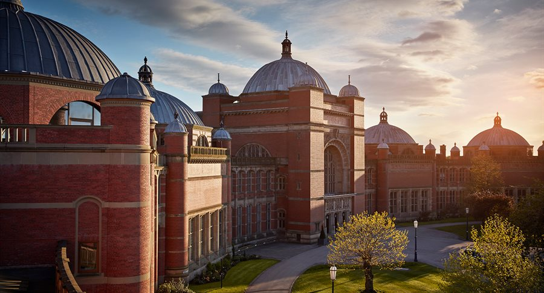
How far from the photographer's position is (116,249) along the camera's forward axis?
21.3 m

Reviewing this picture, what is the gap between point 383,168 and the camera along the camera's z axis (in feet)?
212

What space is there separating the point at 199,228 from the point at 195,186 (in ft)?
10.4

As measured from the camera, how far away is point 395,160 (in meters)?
65.3

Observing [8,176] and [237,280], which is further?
[237,280]

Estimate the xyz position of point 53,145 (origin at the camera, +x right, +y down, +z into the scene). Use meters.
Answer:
(-9.60, -0.05, 20.75)

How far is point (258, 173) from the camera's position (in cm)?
4803

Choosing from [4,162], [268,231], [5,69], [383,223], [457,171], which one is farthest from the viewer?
[457,171]

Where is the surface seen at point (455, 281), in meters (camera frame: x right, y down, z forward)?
(9.26, 6.81, 23.84)

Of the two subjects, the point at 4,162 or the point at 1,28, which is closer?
the point at 4,162

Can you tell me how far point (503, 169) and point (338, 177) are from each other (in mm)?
33771

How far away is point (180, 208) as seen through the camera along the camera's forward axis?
30766mm

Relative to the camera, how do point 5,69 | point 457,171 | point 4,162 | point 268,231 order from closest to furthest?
1. point 4,162
2. point 5,69
3. point 268,231
4. point 457,171

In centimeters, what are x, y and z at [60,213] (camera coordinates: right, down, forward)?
(-931, 296, 2080)

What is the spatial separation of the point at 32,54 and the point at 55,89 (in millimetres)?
2220

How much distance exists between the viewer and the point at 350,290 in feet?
102

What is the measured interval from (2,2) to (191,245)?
763 inches

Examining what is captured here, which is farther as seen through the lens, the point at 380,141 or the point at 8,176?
the point at 380,141

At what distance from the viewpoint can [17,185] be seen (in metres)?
20.4

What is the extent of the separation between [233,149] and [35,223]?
1370 inches

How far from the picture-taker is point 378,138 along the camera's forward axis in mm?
77188

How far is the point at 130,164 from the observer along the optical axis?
21.5m

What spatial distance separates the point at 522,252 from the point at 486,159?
4207 cm
